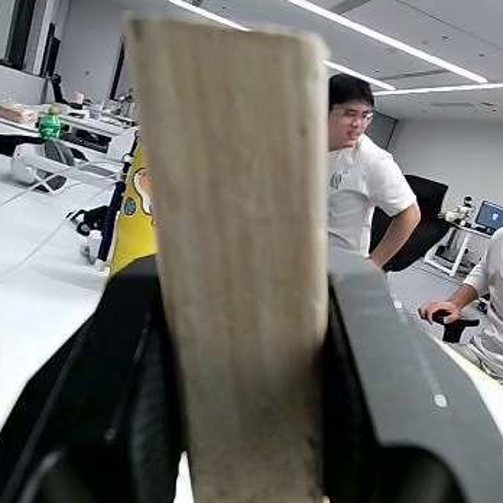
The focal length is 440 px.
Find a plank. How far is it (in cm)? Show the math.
Location: (231, 109)
Endpoints: (161, 279), (325, 279)
Size in the image = 325 - 161 = 164 px
True size ≈ 2.4 cm
Distance from the camera = focal length · true size / size in the image = 440 · 2.4 / 164 = 6.4 cm
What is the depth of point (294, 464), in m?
0.071
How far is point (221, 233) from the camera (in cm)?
6.2
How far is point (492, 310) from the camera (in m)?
1.357
